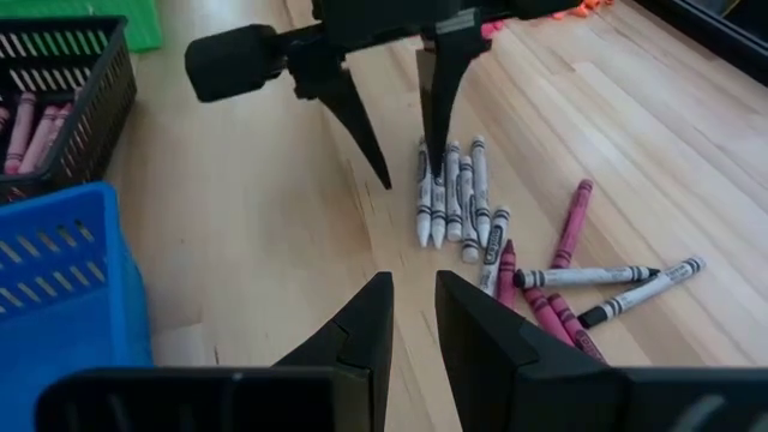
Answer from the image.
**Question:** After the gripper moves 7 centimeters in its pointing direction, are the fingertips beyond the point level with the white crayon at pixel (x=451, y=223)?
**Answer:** Nope

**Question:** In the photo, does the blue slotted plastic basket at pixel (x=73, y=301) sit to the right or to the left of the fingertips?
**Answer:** left

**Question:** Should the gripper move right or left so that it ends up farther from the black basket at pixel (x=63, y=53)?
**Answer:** right

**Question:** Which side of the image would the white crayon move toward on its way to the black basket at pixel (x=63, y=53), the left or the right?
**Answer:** left

